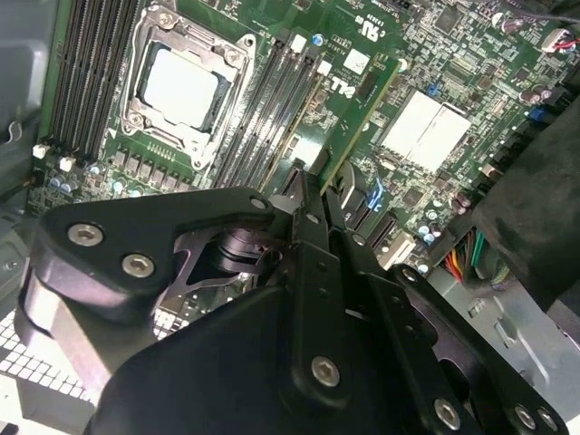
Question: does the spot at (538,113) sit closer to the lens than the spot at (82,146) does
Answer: yes

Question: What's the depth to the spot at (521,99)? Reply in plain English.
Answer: From where the picture was taken, the spot at (521,99) is about 23.2 centimetres away.

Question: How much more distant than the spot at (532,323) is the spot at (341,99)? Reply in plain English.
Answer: The distance from the camera to the spot at (341,99) exceeds that to the spot at (532,323) by 4.6 centimetres.

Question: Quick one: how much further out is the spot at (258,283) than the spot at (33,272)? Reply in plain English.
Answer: Measured from the camera, the spot at (258,283) sits behind the spot at (33,272) by 4.2 centimetres.

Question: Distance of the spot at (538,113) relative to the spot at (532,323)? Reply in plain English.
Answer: The real-world distance between the spot at (532,323) and the spot at (538,113) is approximately 13.3 centimetres.

